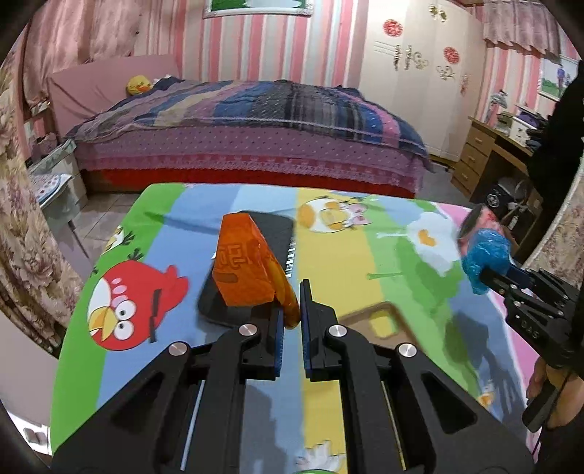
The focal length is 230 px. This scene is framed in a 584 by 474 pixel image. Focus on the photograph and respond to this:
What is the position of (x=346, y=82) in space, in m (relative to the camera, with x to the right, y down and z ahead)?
(0.679, -1.867, 2.304)

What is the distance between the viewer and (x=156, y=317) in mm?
184

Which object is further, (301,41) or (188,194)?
(301,41)

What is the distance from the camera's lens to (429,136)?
208.5cm

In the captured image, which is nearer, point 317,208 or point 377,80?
point 317,208

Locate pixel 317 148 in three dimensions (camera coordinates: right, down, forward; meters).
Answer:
(0.109, -0.366, 0.939)

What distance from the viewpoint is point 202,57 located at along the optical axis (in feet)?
6.75

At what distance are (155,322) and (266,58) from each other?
294.4cm

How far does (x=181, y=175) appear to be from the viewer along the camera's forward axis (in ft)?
3.35

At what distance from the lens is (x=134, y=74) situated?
53.78 inches

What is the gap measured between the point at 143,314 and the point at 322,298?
188 mm

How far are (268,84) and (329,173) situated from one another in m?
1.42

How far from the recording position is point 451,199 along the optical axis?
156.7cm

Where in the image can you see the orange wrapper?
[248, 266]

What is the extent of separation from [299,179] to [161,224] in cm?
81.8

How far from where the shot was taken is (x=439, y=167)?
2.14 metres

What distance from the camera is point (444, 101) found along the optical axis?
1.78 metres

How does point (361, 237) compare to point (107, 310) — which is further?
point (361, 237)

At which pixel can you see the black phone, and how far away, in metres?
(281, 237), 0.265 metres

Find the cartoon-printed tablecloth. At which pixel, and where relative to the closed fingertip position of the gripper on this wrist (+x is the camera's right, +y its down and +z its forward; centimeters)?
(120, 365), offset (-16.0, 9.0, 0.6)
